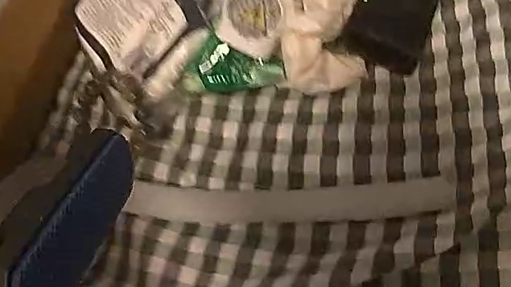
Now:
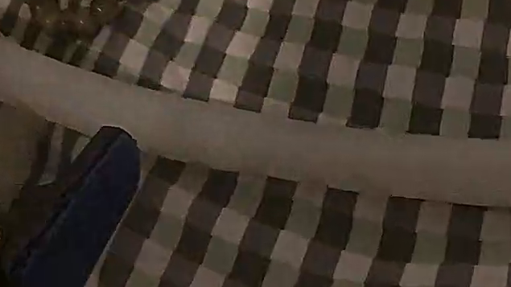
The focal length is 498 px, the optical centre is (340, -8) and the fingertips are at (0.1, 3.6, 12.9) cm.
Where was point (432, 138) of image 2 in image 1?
[329, 188]
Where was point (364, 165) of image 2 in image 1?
[296, 209]
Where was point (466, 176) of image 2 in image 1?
[348, 203]
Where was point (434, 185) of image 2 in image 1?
[332, 210]
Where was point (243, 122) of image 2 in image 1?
[229, 198]
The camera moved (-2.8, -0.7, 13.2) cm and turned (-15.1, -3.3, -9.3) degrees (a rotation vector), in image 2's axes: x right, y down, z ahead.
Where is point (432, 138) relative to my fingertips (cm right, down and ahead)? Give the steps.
Match in image 1: (329, 188)
Lens distortion: large, but it has little effect on this depth
Without the rotation = (329, 188) rotated by (15.1, 3.3, 9.3) degrees = (338, 46)
Disparity in x = 338 − 432 = -94 px
Pixels from centre = 338 − 340 = -2 px
Depth = (focal length × move right − pixels from centre × move ahead) / disparity = (498 × (-2.8) − (-2) × 13.2) / (-94) = (-1394.4 − (-26.4)) / (-94) = -1368 / (-94) = 14.6 cm
Right of the camera ≈ 2.8 cm
Down from the camera ≈ 4.5 cm
Offset = (right, down, depth) − fingertips = (2.8, 4.5, 14.6) − (0.1, 3.6, 12.9) = (2.7, 0.9, 1.7) cm
Between the fingers? maybe
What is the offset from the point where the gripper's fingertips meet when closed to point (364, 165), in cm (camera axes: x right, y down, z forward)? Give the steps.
Match in image 1: (296, 209)
Lens distortion: too large to triangulate
Estimated depth ≈ 13.4 cm
Right of the camera ≈ 0.7 cm
Down from the camera ≈ 4.9 cm
Offset = (right, down, depth) − fingertips = (0.7, 4.9, 13.4) − (0.1, 3.6, 12.9) = (0.6, 1.3, 0.5) cm
Between the fingers? maybe
